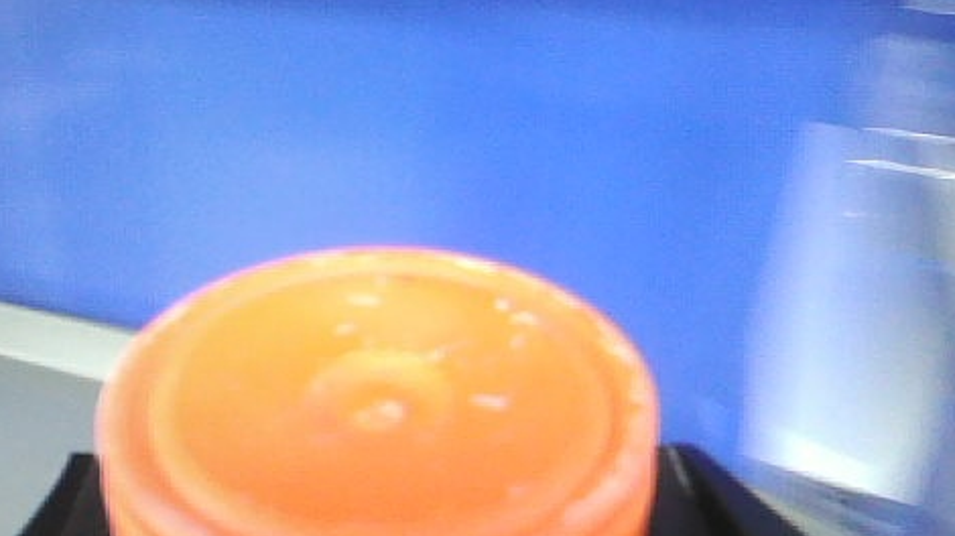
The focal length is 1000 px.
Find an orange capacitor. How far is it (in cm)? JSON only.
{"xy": [378, 396], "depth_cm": 8.0}
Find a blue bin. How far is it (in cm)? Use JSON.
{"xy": [328, 74], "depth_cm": 29.4}
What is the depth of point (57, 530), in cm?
10.2
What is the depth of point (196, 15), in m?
0.302
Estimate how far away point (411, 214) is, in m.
0.304
